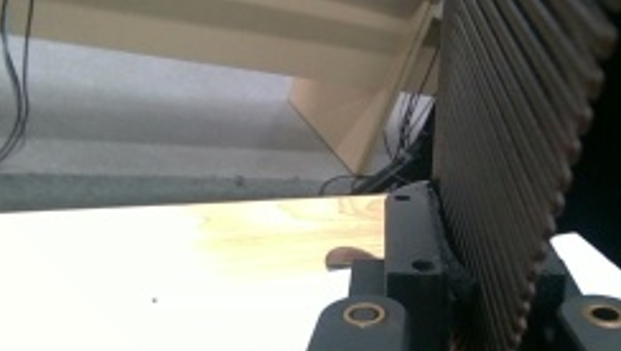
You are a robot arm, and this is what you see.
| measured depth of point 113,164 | 1.636 meters. |
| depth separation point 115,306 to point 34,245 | 0.043 meters. |
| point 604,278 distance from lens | 0.436 meters. |
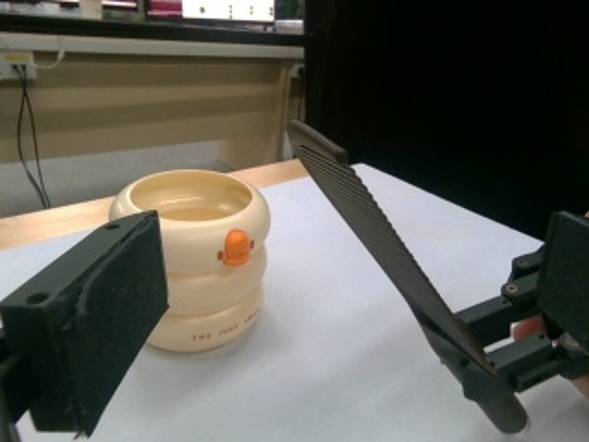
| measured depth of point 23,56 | 1.250 meters. |
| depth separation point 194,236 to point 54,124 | 1.156 meters. |
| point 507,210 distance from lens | 1.144 meters. |
